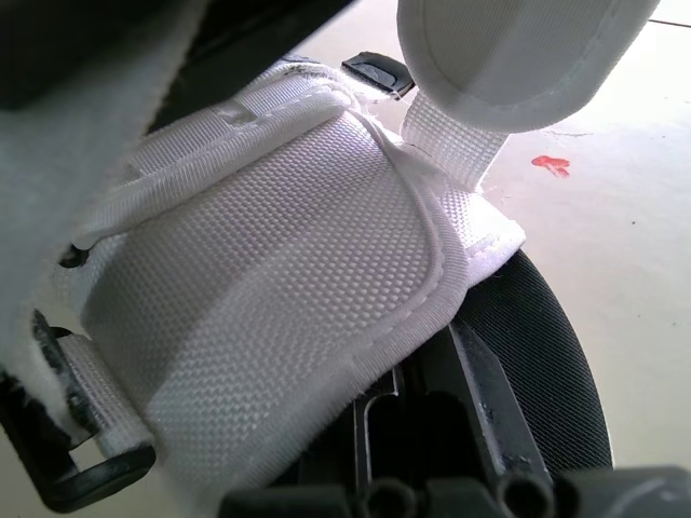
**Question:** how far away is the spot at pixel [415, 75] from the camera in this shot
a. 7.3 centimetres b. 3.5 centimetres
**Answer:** a

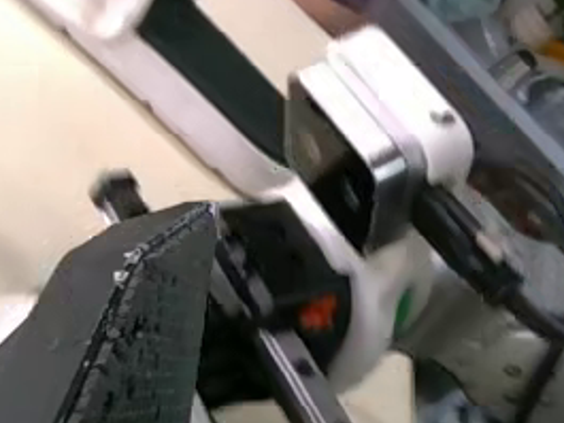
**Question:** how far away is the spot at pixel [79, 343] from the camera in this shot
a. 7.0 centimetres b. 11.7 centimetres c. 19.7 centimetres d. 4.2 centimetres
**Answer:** a

